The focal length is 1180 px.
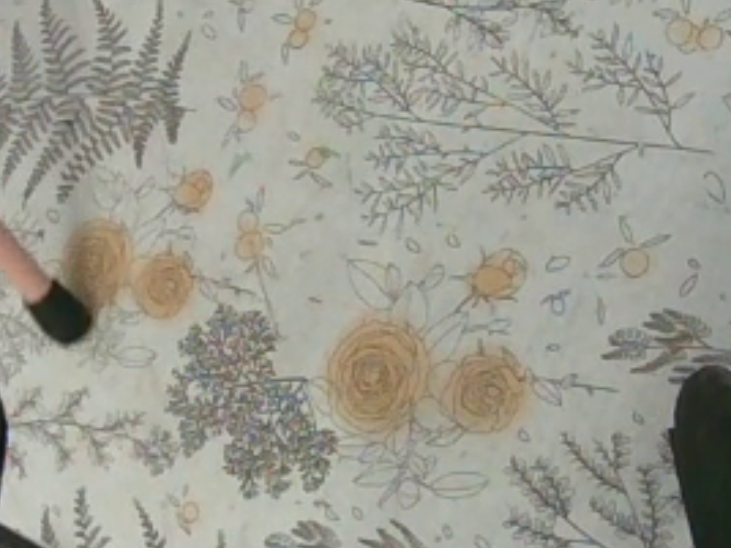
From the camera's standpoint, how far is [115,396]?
47.1cm

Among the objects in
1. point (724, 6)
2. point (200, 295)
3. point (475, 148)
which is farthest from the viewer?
point (200, 295)

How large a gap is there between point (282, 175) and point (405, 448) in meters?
0.118

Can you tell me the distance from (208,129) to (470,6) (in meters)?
0.120

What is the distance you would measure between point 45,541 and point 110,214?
0.445 ft

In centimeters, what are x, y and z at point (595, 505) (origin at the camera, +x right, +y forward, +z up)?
(7.0, 36.3, -7.1)

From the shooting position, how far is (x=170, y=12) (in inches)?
19.75

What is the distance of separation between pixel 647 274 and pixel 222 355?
165mm

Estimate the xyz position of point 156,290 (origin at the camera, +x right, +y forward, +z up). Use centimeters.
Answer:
(-8.4, 47.1, -0.6)

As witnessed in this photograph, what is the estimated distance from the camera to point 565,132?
39.5 centimetres

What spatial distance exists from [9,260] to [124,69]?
0.102 metres

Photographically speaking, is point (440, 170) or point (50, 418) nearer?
point (440, 170)

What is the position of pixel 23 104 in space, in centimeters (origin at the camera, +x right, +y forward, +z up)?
(-15.7, 53.7, 7.8)

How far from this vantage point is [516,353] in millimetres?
388

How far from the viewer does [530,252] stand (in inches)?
15.43

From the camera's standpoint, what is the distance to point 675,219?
0.369m

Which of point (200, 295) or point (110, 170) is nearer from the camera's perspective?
point (200, 295)

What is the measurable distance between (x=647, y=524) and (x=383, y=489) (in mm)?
91

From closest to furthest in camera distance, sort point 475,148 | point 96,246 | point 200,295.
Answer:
point 475,148
point 200,295
point 96,246

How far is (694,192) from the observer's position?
1.207 feet

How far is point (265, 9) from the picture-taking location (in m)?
0.474

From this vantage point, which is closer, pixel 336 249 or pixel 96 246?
pixel 336 249

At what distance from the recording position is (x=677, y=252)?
1.203 ft
